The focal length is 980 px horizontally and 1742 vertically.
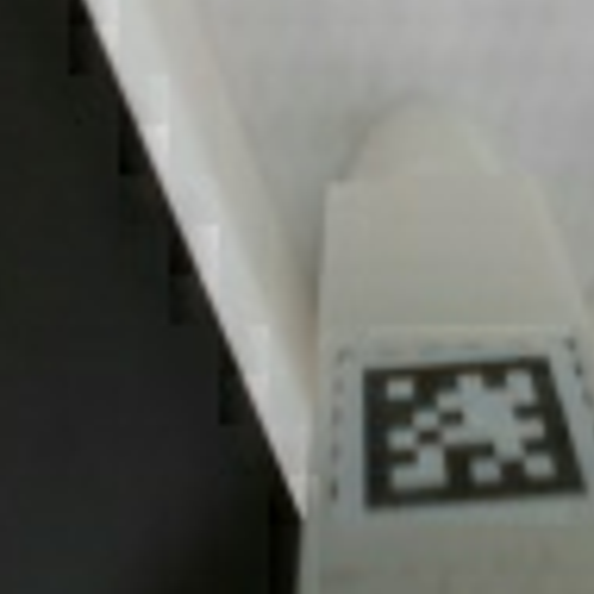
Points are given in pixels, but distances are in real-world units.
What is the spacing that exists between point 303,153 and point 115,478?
5.0 centimetres

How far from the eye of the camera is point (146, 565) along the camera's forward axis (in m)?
0.19

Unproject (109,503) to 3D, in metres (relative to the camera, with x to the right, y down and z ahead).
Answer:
(-0.034, 0.022, 0.188)

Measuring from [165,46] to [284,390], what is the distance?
0.108 feet

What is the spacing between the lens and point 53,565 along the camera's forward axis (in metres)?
0.19

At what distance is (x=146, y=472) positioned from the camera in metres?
0.19

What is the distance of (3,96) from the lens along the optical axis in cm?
17.6

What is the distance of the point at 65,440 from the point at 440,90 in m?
0.08

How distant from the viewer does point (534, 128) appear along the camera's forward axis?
16.7 centimetres

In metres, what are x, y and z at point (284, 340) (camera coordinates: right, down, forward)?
(-0.002, 0.004, 0.152)

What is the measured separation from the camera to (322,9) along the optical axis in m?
0.17

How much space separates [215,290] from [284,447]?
0.02 m

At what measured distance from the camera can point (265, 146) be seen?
171 millimetres

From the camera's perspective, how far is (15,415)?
0.19 meters

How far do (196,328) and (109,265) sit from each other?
0.02m

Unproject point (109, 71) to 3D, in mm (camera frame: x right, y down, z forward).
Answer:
(-31, -21, 174)

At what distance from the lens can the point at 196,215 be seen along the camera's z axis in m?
0.15
